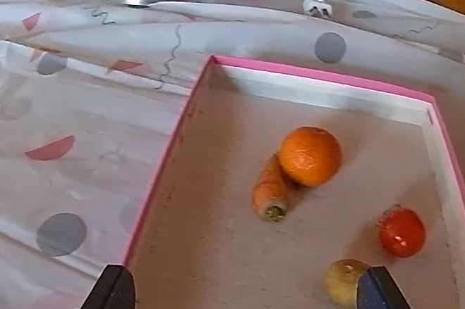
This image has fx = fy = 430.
Prompt: How broad is the round glossy orange located at column 308, row 152? Measure in mm. A rough figure will do.
Response: About 38 mm

Prompt: Depth reading at the small shiny tomato? Measure in mm. A rough figure will do.
Response: About 236 mm

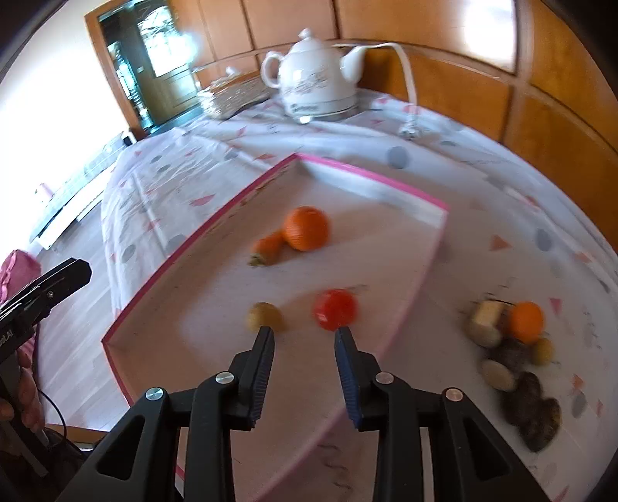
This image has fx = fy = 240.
Prompt: How broad is the carrot located at column 265, row 251? Measure in mm. A rough figure will do.
Response: About 23 mm

Prompt: Depth reading at the small orange located at column 305, row 227? Measure in mm. A rough figure will do.
Response: About 188 mm

